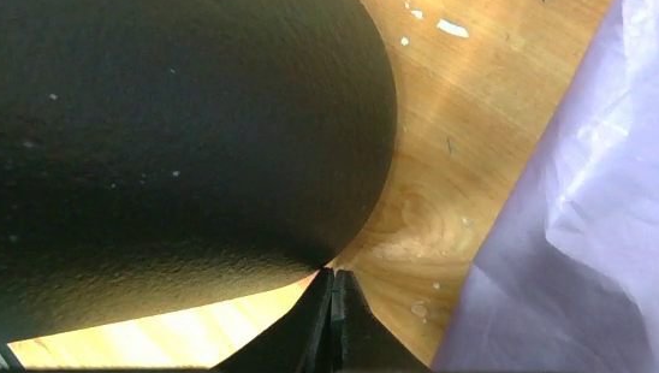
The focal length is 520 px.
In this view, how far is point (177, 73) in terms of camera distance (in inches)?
3.21

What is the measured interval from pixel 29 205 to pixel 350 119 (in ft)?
0.22

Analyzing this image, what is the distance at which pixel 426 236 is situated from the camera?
0.14 m

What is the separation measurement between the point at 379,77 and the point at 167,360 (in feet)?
0.42

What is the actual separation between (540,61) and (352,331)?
0.264ft

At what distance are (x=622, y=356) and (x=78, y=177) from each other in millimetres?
97

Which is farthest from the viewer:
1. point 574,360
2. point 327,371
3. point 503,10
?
point 503,10

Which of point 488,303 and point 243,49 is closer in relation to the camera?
point 243,49

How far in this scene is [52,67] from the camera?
0.07 metres

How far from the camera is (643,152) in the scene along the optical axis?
8.8 centimetres

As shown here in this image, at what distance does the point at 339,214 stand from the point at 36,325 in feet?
0.22

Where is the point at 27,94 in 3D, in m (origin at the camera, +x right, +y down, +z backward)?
(-0.037, -0.011, -0.066)

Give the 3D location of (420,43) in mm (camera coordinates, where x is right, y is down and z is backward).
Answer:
(25, -38, -140)

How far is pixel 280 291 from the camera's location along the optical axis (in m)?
0.16

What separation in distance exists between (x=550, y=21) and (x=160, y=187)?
0.10 meters

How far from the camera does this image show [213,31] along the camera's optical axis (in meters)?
0.09

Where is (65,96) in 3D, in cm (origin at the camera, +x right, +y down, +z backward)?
(-3.4, -1.1, -7.0)

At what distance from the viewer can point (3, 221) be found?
0.07 metres

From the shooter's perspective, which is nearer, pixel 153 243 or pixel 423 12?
pixel 153 243

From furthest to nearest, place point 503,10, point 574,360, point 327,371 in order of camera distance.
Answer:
point 503,10 → point 574,360 → point 327,371

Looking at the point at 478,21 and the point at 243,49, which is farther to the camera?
the point at 478,21

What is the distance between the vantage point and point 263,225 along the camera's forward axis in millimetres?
108

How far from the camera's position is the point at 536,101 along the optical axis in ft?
0.41
